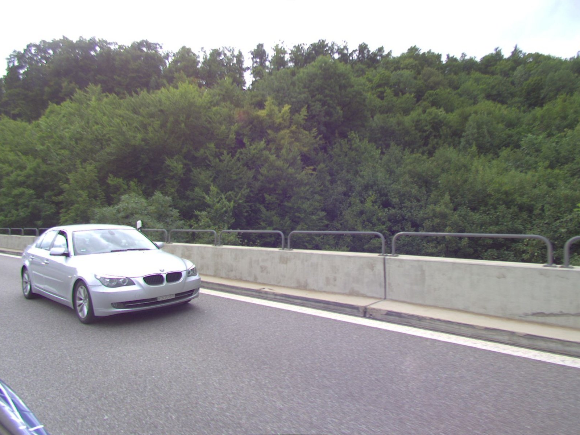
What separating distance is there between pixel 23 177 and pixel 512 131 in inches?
2272

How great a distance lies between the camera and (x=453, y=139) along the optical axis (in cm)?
5560

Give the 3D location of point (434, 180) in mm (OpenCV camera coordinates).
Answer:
(13740, -3419, 34289)

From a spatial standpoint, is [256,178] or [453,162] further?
[453,162]

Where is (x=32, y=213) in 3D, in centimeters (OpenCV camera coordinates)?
(-2038, -31, 2884)

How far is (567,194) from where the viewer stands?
87.0ft

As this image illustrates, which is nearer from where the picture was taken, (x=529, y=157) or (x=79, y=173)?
(x=79, y=173)

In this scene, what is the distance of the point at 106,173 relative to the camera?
1195 inches

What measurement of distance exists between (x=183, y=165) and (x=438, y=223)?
20.5 m

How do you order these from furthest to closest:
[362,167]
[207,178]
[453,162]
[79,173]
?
1. [362,167]
2. [453,162]
3. [79,173]
4. [207,178]

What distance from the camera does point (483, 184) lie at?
31237 mm

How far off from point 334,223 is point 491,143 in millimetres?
31063

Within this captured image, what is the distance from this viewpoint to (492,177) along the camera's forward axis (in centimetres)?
3057

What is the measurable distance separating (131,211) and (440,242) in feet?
74.3

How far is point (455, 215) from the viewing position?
28607mm

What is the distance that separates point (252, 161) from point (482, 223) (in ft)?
62.2

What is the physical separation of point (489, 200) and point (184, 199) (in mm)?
25173

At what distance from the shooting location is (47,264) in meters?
6.63

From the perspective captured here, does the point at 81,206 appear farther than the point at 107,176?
No

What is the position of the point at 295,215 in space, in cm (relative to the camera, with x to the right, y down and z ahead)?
(46, -17, 2914)

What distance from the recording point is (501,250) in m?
25.3

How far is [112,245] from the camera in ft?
27.6

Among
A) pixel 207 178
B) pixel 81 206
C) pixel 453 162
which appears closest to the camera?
pixel 81 206
